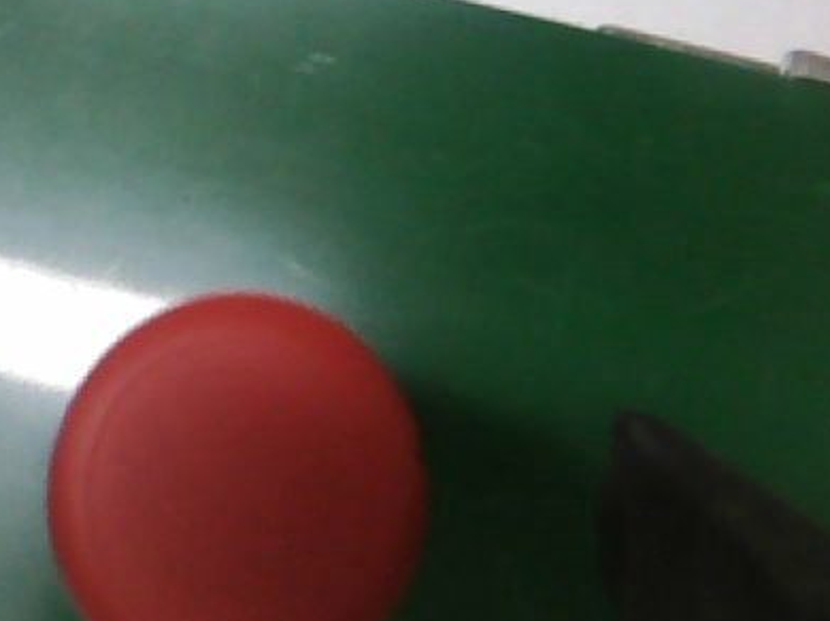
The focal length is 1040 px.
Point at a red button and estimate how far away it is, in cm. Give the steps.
Pixel: (241, 483)
Edge pixels: (50, 497), (424, 497)
Apparent size = 424 - 50 = 374 px
True size ≈ 3.7 cm
Depth = focal length * true size / apparent size = 1040 * 3.7 / 374 = 10.3 cm
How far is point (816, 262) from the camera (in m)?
0.18
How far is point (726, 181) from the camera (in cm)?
17.9
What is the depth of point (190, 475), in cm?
10.2
